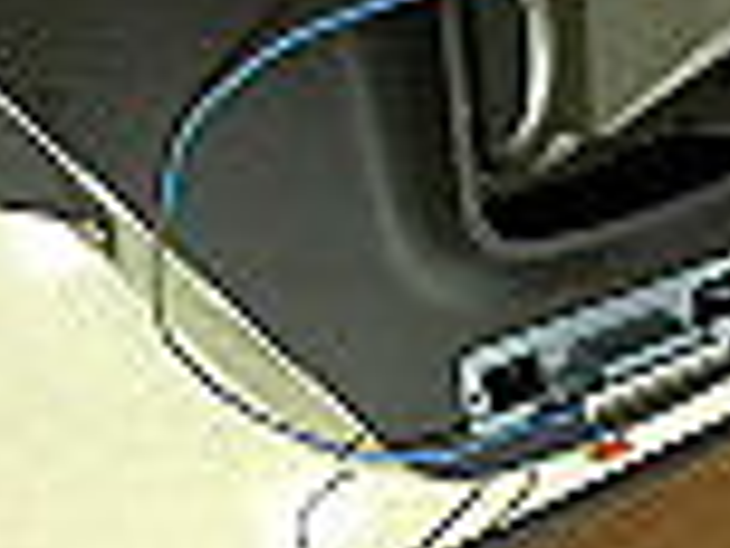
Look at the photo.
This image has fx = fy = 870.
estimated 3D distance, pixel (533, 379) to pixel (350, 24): 9 inches
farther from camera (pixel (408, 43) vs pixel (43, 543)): Pixel (43, 543)
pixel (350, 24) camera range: 16 inches
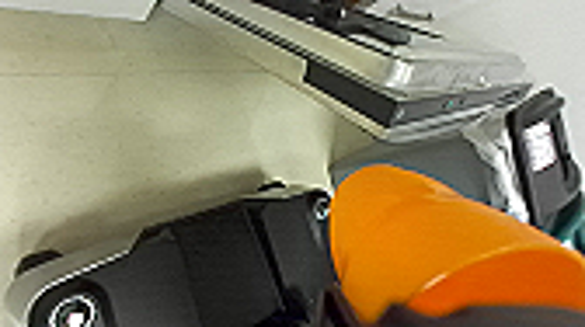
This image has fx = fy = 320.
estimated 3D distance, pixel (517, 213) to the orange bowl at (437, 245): 31 inches
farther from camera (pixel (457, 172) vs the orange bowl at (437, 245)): Pixel (457, 172)
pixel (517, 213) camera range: 30 inches
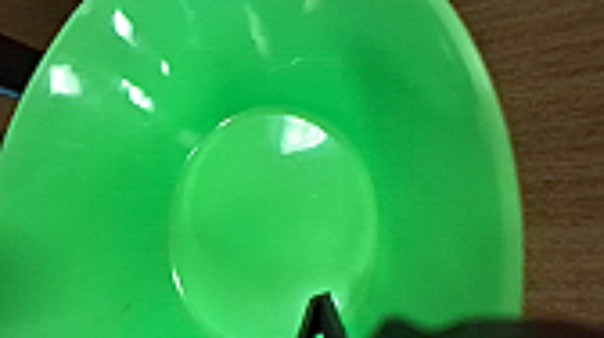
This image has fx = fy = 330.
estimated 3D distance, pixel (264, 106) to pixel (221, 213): 3 inches
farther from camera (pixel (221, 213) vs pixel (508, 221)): Pixel (221, 213)
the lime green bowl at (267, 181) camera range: 7 inches
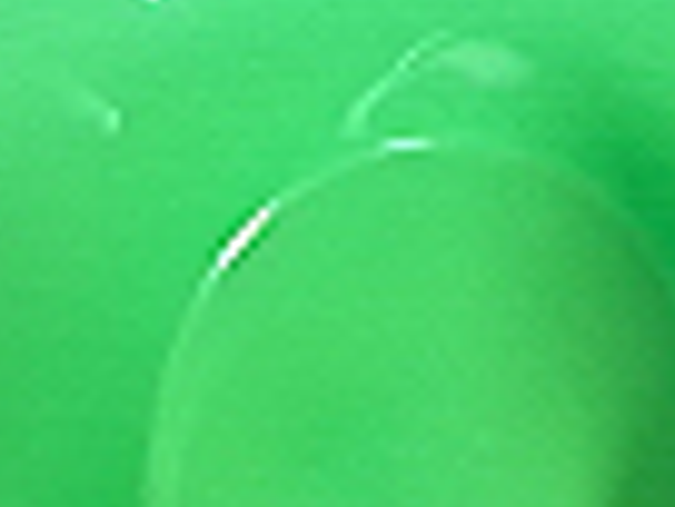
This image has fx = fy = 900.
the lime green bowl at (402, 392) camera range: 7 inches
